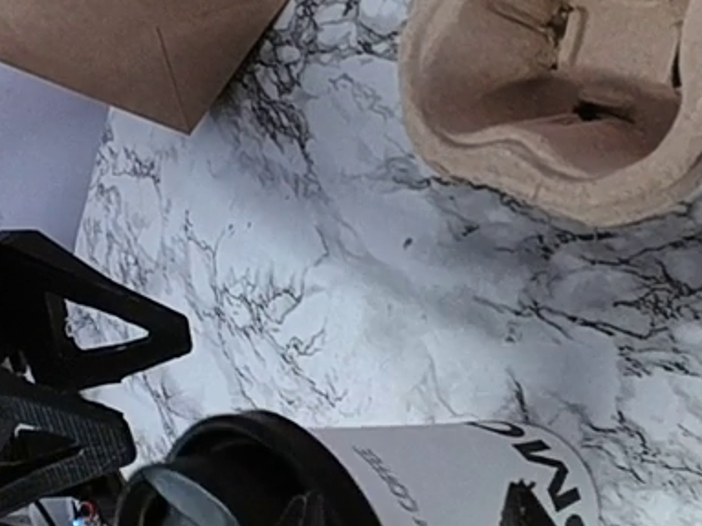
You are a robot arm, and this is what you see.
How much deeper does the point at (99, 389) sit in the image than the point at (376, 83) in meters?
The point at (99, 389) is 0.241 m farther back.
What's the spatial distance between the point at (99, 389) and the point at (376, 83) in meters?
Around 0.386 m.
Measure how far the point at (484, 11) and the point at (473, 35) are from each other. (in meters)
Roughly 0.008 m in a straight line.
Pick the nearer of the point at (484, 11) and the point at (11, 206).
It looks like the point at (484, 11) is nearer.
